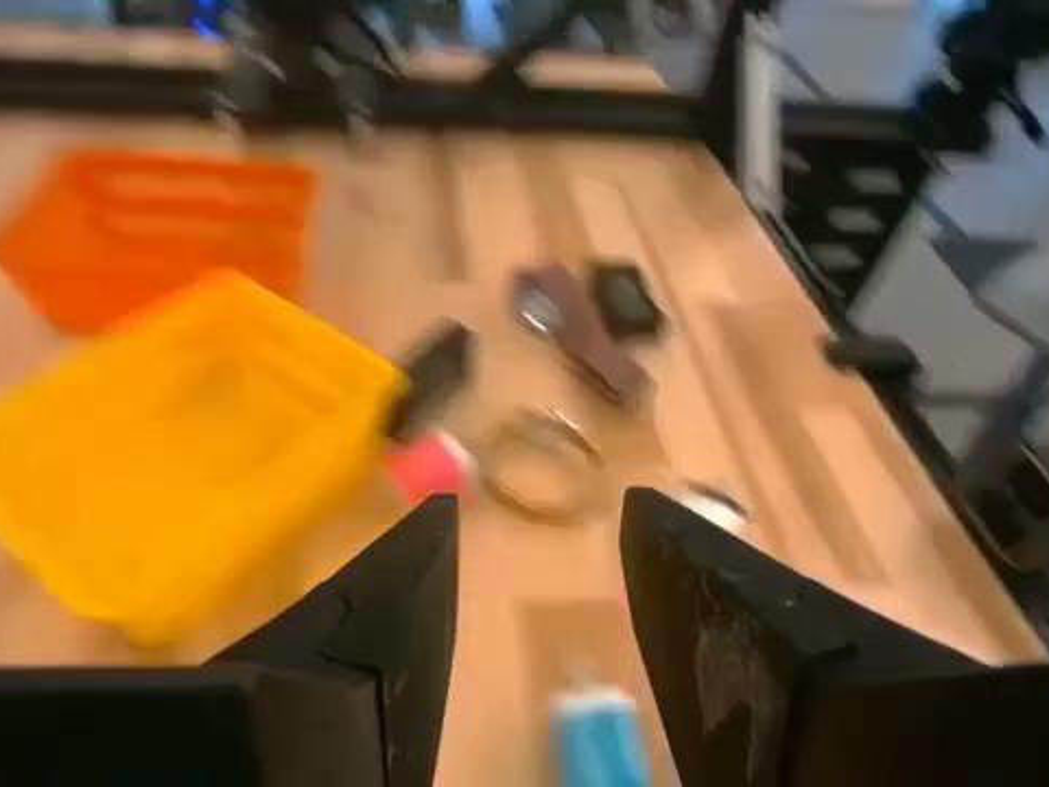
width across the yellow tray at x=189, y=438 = 0.153 m.
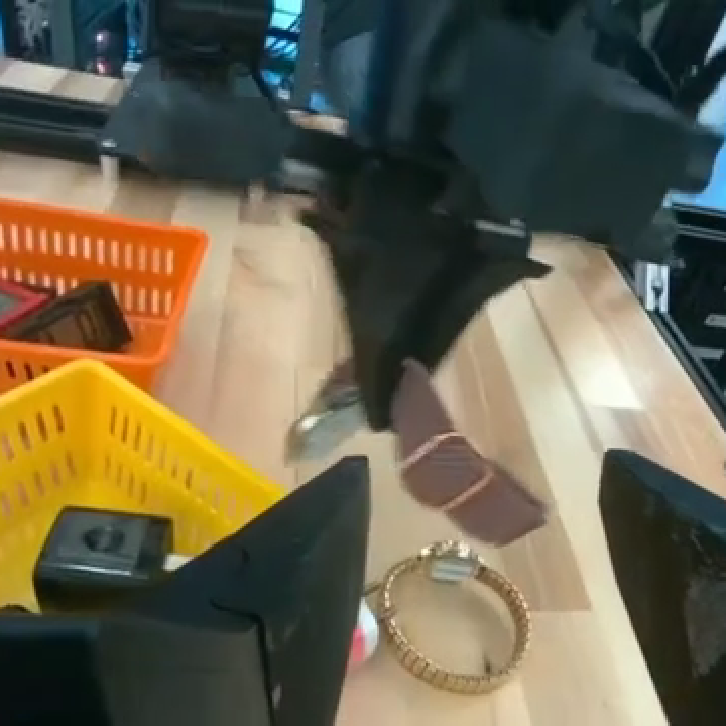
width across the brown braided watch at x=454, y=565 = 0.064 m.
